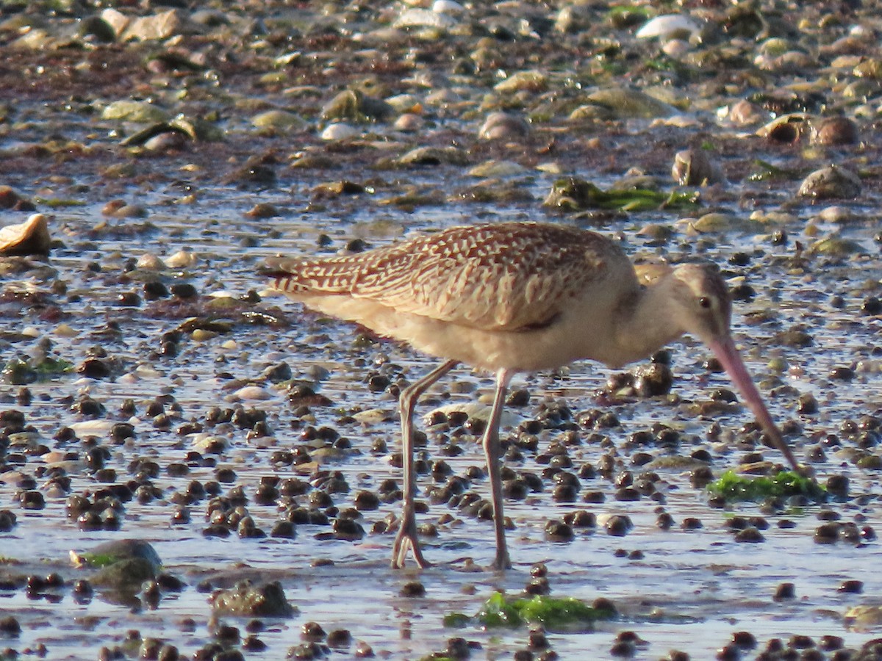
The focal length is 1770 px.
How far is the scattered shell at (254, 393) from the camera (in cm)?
836.7
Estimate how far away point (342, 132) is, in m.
14.69
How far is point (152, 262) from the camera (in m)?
10.72
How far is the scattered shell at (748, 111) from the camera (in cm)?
1563.3
